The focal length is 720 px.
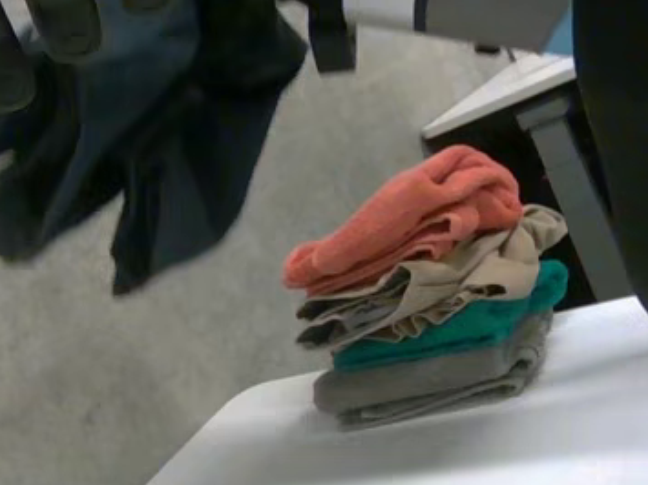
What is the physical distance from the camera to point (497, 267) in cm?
62.2

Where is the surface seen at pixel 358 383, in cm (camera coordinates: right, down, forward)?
(3.2, 13.5, 68.9)

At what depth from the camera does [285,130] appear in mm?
1297

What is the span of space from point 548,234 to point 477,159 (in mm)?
103

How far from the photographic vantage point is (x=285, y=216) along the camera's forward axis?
48.08 inches

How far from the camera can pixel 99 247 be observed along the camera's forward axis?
0.871 metres

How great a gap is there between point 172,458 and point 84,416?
135mm

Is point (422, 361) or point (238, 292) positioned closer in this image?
point (422, 361)

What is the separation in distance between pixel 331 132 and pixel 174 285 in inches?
23.35

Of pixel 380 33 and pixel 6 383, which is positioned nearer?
pixel 6 383

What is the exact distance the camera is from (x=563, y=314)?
0.752m

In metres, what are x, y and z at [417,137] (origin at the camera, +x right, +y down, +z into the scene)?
(0.227, -0.259, 1.789)

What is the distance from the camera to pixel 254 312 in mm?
1084

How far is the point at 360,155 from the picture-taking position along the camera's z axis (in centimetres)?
151.2

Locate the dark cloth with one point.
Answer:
(148,123)

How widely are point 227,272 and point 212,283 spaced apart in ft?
0.130

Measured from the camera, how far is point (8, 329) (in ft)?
2.423

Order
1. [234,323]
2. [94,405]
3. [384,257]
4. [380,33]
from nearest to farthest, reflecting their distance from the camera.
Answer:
1. [384,257]
2. [94,405]
3. [234,323]
4. [380,33]
